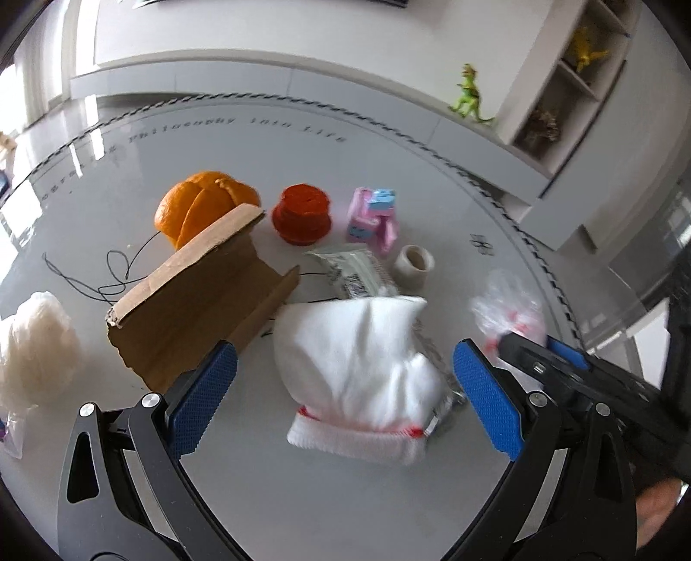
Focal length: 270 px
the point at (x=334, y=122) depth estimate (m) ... 0.34
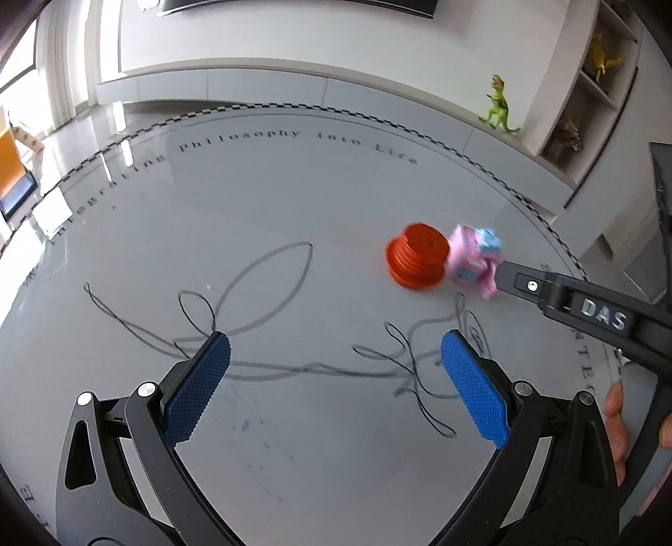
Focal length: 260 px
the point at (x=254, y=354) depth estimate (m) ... 0.12
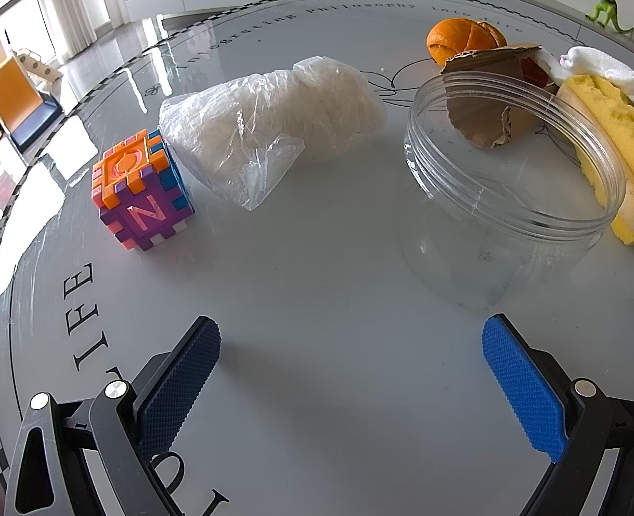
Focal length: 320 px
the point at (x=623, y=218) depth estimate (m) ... 0.10
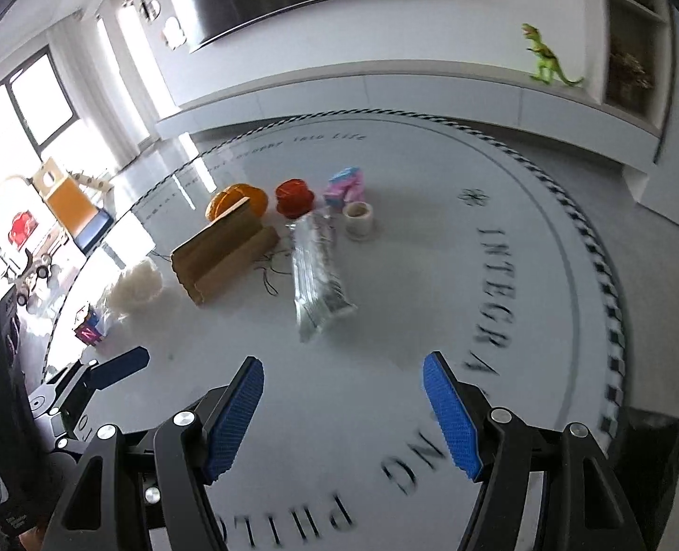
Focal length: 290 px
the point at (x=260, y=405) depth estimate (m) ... 0.18
